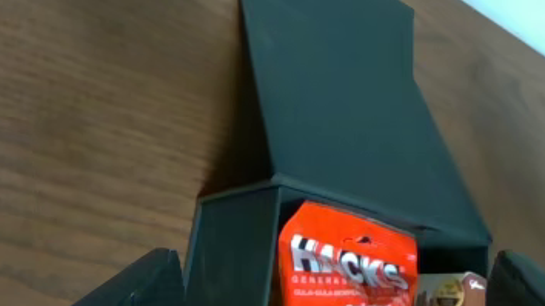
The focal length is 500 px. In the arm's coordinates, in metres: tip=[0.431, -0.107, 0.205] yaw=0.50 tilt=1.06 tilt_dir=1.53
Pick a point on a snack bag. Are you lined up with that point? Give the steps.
Snack bag: at (347, 257)
Going straight down, the gripper lands at: (29, 290)
Gap right in the picture ≈ 0.147 m
Gap up in the picture ≈ 0.021 m
Picture right, in the arm's axes = (cos(yaw), sin(yaw)) = (cos(0.50), sin(0.50)) = (0.878, 0.479)
Picture up, in the arm's axes = (-sin(yaw), cos(yaw)) = (-0.479, 0.878)
Move = gap right × picture right + gap up × picture up = 0.147 × (0.878, 0.479) + 0.021 × (-0.479, 0.878) = (0.119, 0.089) m
Goal = tip + move = (0.431, -0.107) + (0.119, 0.089) = (0.550, -0.018) m
Length of the move = √(0.119² + 0.089²) = 0.149 m
Lined up (within 0.02 m)? 0.149 ≥ 0.02, so no
